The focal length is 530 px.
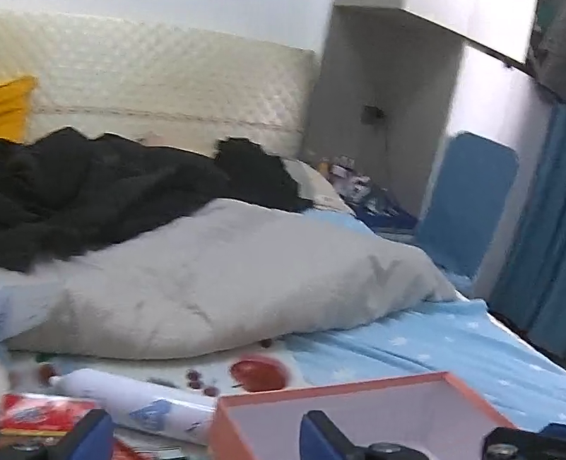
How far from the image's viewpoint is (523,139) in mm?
2361

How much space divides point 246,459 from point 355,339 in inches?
20.41

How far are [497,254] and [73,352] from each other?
237.5cm

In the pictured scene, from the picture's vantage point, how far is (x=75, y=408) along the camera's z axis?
1.670ft

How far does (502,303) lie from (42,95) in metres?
2.41

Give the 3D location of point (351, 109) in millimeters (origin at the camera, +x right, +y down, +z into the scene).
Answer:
(323, -560, 2394)

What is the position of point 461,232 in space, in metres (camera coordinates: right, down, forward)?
(0.718, -0.003, 2.039)

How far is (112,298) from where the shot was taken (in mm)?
722

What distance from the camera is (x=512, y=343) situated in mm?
1095

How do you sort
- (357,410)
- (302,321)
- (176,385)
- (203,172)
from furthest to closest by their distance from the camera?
(203,172), (302,321), (176,385), (357,410)

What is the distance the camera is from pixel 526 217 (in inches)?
99.51

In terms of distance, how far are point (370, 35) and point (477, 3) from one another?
0.53m

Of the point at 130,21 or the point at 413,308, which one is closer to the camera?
the point at 413,308

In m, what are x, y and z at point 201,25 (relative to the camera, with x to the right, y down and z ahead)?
(-0.306, -0.842, 2.034)

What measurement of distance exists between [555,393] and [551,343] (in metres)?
1.68

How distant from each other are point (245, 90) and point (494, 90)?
42.95 inches

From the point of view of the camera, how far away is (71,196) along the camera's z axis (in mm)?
928

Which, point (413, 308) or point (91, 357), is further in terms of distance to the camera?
point (413, 308)

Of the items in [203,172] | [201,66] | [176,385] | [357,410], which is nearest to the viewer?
[357,410]

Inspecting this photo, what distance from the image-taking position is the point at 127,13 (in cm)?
188.8

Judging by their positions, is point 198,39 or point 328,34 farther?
point 328,34

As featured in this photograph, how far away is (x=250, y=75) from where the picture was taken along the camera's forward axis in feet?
6.98

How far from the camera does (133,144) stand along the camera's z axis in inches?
48.46
